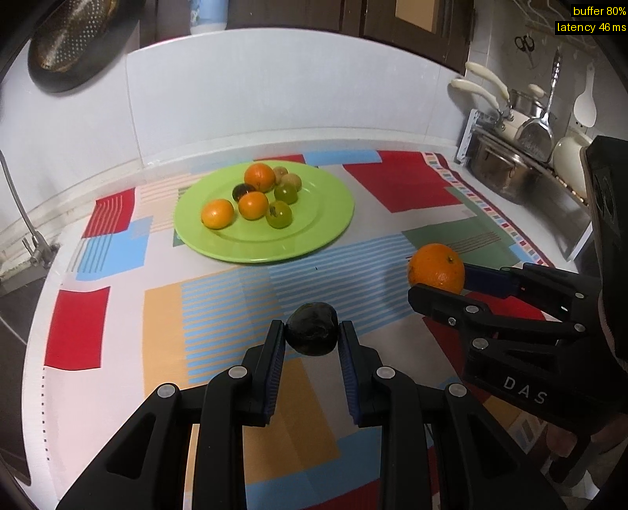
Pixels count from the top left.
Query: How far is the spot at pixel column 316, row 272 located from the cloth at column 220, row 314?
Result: 10 centimetres
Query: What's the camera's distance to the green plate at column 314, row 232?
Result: 25 centimetres
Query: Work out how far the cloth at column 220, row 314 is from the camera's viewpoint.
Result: 19 centimetres
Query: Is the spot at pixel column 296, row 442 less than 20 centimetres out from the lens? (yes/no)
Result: yes
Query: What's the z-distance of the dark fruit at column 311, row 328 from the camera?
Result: 11 centimetres
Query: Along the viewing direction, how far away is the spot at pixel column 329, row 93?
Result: 34 centimetres
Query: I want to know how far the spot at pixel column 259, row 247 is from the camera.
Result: 23 centimetres
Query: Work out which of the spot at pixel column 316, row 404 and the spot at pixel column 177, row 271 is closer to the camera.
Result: the spot at pixel column 316, row 404
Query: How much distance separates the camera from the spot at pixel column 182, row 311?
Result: 19 centimetres
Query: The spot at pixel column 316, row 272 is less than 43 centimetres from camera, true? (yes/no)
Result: yes
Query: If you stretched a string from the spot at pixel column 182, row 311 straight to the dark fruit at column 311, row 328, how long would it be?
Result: 14 centimetres
